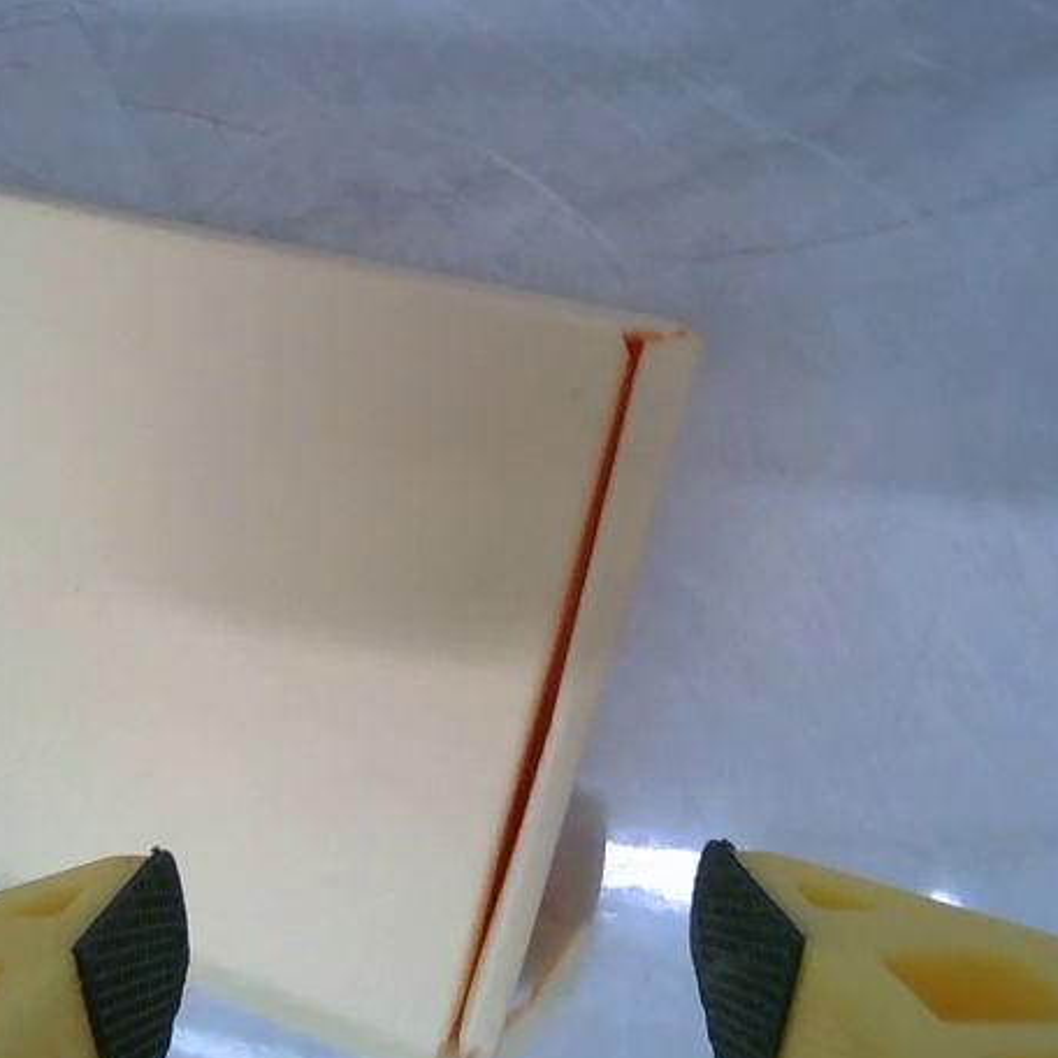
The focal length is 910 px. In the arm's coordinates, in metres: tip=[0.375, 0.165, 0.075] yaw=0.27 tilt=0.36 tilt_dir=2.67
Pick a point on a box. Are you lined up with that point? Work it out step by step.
Box: pixel (154, 578)
Spot straight below the gripper: (484, 796)
Error right in the image ≈ -0.045 m
Error up in the image ≈ 0.026 m
Image right, in the arm's axes = (cos(yaw), sin(yaw)) = (cos(0.27), sin(0.27)) = (0.964, 0.267)
Image up, in the arm's axes = (-sin(yaw), cos(yaw)) = (-0.267, 0.964)
Move = error right × image right + error up × image up = -0.045 × (0.964, 0.267) + 0.026 × (-0.267, 0.964) = (-0.050, 0.013) m
Target = tip + move = (0.375, 0.165) + (-0.050, 0.013) = (0.325, 0.178) m
Length of the move = √((-0.050)² + 0.013²) = 0.052 m
Lined up (within 0.02 m)? 0.052 ≥ 0.02, so no
